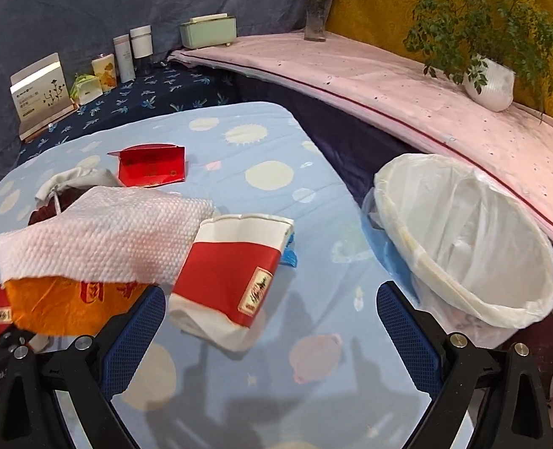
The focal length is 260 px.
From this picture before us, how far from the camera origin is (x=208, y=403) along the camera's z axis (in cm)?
13.8

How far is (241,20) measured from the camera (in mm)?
869

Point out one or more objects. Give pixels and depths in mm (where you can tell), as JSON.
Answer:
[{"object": "vase", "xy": [319, 11], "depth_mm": 833}, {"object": "orange wrapper", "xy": [64, 306], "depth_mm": 131}, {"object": "pink-covered ledge", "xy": [397, 91], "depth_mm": 449}, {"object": "white lined trash bin", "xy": [469, 239], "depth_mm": 325}, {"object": "potted plant", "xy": [490, 82]}, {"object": "red card", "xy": [153, 165], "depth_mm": 287}]

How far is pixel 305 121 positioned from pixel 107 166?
0.546m

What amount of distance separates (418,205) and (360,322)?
0.819 ft

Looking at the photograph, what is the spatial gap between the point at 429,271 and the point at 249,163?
0.231m

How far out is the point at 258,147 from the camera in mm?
335

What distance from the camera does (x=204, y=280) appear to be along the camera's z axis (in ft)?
0.532

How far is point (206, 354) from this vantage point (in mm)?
163

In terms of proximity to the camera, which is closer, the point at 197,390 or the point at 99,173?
the point at 197,390

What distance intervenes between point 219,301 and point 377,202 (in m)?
0.166

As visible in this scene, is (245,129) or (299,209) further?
(245,129)

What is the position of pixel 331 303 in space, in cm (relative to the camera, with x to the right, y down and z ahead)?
(4.2, 6.0, 19.1)

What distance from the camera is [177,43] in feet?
2.619

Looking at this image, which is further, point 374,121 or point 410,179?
point 374,121

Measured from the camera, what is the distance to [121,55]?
0.673 meters

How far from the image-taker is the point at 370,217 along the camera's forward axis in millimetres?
250

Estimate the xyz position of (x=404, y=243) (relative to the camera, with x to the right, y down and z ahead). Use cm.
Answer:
(10.5, 1.6, 19.6)
